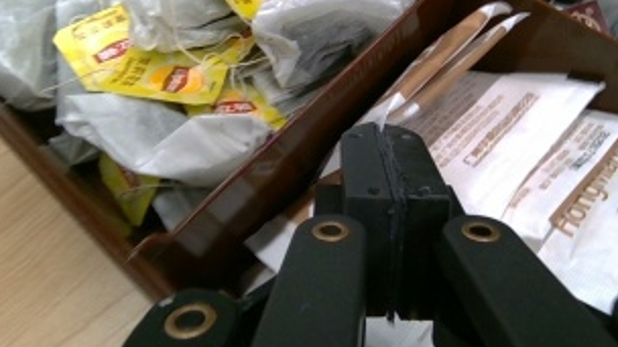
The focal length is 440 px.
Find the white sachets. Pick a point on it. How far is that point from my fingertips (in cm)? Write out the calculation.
Where the fingertips would meet: pixel (377, 167), depth: about 11.4 cm
White sachets: pixel (560, 169), depth: about 11.8 cm
Forward = object depth - fingertip depth = 11.8 - 11.4 = 0.4 cm
Right of the fingertips: about 5.0 cm
Down from the fingertips: about 0.1 cm
Distance = sqrt(forward^2 + right^2 + down^2) = sqrt(0.4^2 + 5.0^2 + 0.1^2) = 5.0 cm
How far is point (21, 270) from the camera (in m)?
0.140
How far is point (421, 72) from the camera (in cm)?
13.7
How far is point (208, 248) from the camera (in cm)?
10.7
